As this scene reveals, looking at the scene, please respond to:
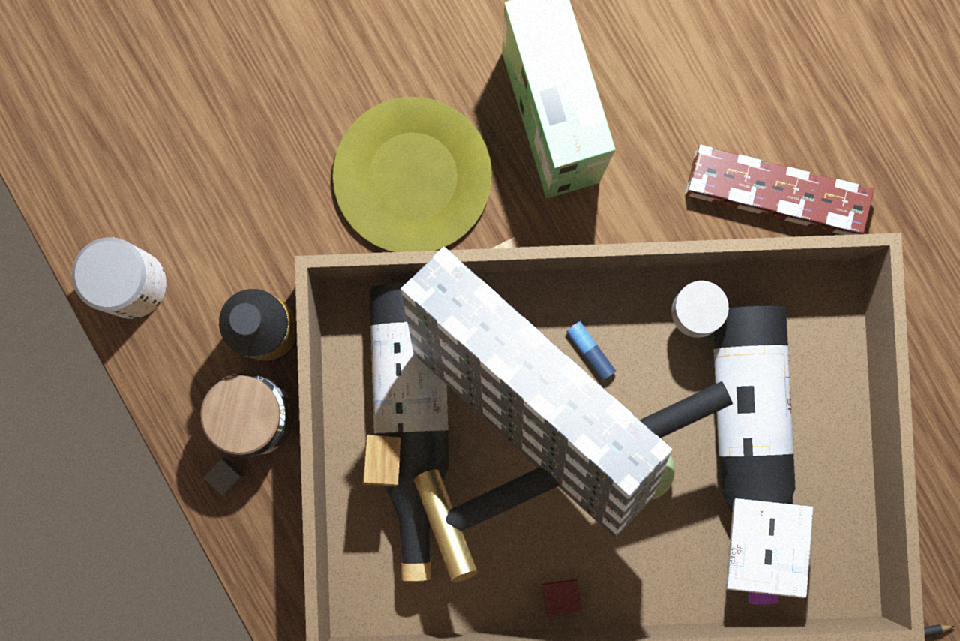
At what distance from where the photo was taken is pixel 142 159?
1695 millimetres

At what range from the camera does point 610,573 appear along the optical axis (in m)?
1.661

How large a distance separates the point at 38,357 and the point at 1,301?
0.105 meters

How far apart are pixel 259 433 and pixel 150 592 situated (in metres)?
0.935

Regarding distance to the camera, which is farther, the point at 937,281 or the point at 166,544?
the point at 166,544

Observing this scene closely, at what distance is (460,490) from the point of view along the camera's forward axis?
1.667 meters

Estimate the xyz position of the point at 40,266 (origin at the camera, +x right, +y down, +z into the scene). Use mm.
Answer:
(-678, -83, 2451)

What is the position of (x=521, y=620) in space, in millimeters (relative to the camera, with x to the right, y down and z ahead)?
(43, 313, 1658)

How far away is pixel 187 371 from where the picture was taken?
1.679m

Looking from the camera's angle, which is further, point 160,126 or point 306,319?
point 160,126

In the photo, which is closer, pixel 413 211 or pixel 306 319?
pixel 306 319

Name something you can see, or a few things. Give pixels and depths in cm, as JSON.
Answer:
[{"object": "box", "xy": [532, 392], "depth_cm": 138.5}, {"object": "jar", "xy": [246, 415], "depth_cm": 157.9}]

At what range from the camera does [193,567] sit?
241.8 cm

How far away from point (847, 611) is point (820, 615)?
29 mm

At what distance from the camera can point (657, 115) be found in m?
1.698

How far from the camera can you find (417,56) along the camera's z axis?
1703mm

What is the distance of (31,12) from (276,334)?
46.9 cm

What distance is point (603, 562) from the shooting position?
1662mm
